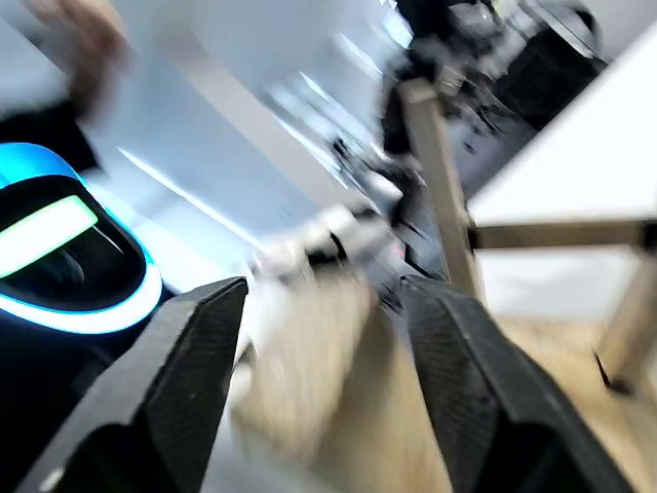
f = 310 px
range to the point at (511, 350):
0.059 m
range to the point at (462, 368):
0.060 m
the point at (472, 339) range from camera:
0.061 m
dist the point at (435, 330) to the point at (459, 337):
0.010 m
distance the point at (231, 352) to the point at (511, 350):
0.069 m
the point at (459, 337) distance from viewpoint:
0.062 m
lens-to-point at (213, 333) distance:
0.074 m
the point at (231, 352) camera range:
0.088 m
